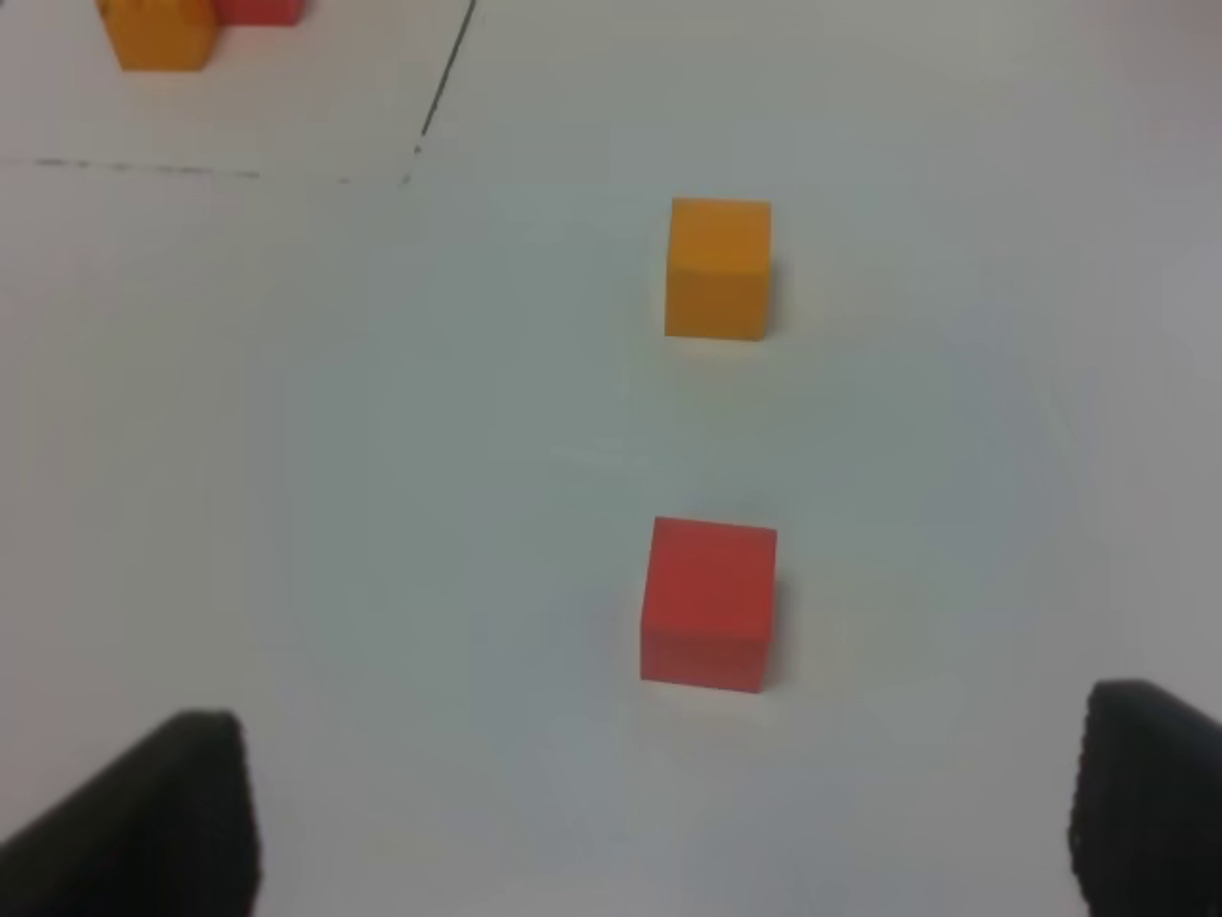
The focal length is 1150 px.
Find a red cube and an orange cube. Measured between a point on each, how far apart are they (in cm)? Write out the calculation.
Red cube: pixel (707, 616), depth ≈ 33.0 cm
Orange cube: pixel (718, 262), depth ≈ 41.0 cm
Offset across the image ≈ 11.6 cm
Depth offset = 41.0 − 33.0 = 8.0 cm
Total distance = √(offset across the image² + depth offset²) = √(11.6² + 8.0²) = 14.1 cm
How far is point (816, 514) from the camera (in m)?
0.39
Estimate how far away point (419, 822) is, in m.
0.33
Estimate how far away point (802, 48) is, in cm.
54.5
